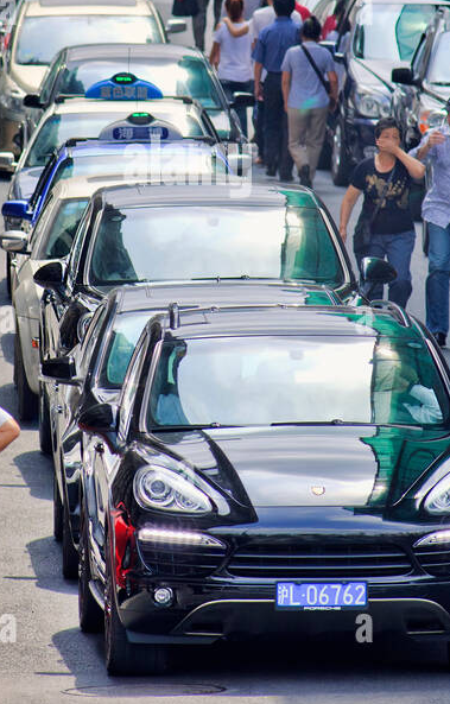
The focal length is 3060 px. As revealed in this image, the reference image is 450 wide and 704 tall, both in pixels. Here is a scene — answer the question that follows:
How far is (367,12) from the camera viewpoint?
93.8ft

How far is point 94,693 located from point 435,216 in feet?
27.8

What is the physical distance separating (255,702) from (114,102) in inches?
454

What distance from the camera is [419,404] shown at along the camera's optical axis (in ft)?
42.5

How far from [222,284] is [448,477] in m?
2.78

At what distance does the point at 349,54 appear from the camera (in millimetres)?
28034

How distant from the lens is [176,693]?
12451 mm

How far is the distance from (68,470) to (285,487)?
235 centimetres

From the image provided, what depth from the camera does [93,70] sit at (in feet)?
85.2

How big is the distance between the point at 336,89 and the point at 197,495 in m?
13.9

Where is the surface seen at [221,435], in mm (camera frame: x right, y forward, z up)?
(-15, 12675, -343)

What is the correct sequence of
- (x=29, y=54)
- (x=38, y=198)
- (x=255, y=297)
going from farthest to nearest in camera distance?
(x=29, y=54)
(x=38, y=198)
(x=255, y=297)

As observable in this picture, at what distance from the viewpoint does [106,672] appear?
1286 centimetres

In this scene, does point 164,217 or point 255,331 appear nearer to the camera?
point 255,331

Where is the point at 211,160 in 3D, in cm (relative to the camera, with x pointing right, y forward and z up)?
(-9, 2017, 126)

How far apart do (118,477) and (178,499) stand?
392mm

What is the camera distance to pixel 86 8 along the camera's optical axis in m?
30.2

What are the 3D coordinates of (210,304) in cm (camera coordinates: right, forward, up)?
(-7, 1415, 22)

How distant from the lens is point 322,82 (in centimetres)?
2497

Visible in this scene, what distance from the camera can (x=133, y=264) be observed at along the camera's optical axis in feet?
55.7

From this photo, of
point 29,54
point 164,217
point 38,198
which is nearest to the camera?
point 164,217

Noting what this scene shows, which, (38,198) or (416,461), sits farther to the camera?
(38,198)
